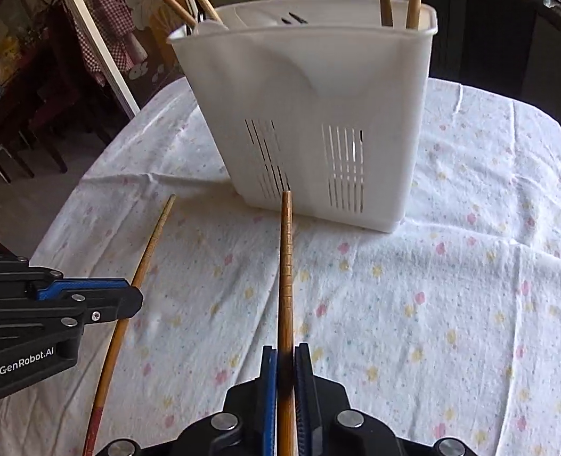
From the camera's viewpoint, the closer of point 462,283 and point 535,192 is point 462,283.
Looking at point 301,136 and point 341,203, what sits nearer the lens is point 301,136.
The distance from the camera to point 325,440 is 3 inches.
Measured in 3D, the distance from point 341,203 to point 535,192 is 8 inches.
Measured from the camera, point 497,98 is 13 inches away.
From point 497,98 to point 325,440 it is 17 inches.
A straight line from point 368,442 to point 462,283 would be 7 inches long.
